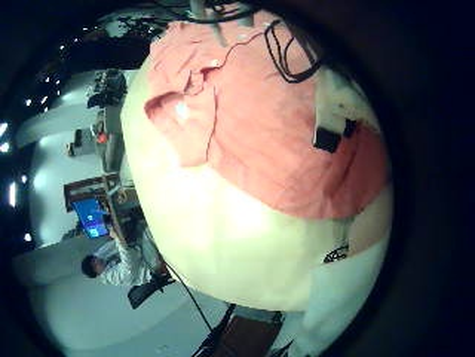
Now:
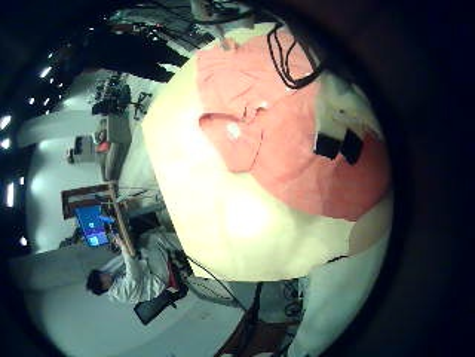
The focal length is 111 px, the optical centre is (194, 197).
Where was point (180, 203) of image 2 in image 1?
[148, 201]
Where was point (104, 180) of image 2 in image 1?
[105, 171]
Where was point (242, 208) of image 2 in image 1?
[203, 217]
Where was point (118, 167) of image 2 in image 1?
[118, 157]
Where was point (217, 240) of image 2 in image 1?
[182, 248]
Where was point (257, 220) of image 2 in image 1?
[221, 236]
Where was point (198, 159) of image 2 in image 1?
[156, 151]
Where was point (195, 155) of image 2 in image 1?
[154, 145]
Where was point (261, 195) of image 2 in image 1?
[226, 202]
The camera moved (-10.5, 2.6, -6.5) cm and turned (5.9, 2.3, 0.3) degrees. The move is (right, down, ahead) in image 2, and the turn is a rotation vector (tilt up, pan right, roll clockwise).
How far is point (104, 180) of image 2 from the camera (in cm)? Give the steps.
In image 1: (105, 171)
Lens distortion: too large to triangulate
Depth ≈ 345.3 cm
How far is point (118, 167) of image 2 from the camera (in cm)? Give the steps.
In image 1: (118, 157)
Lens distortion: too large to triangulate
Depth ≈ 307.8 cm
